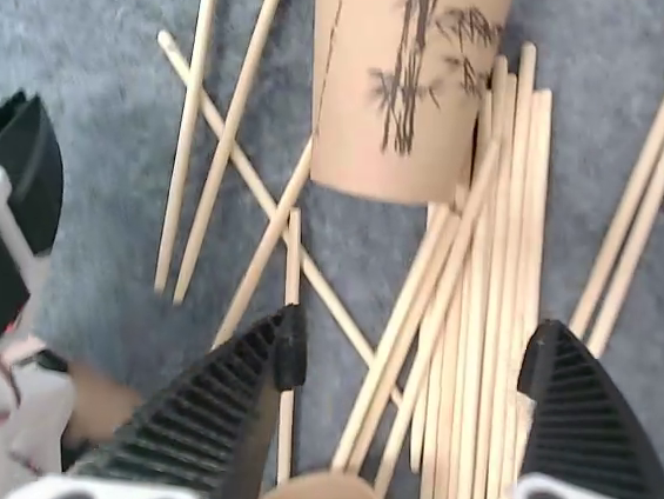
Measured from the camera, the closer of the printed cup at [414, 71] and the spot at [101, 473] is the spot at [101, 473].
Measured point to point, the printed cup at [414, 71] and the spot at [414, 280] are 0.090 metres apart.
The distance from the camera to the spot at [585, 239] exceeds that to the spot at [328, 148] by 0.039 metres.
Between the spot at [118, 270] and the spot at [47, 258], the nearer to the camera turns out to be the spot at [47, 258].
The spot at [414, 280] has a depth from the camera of 0.221 metres.
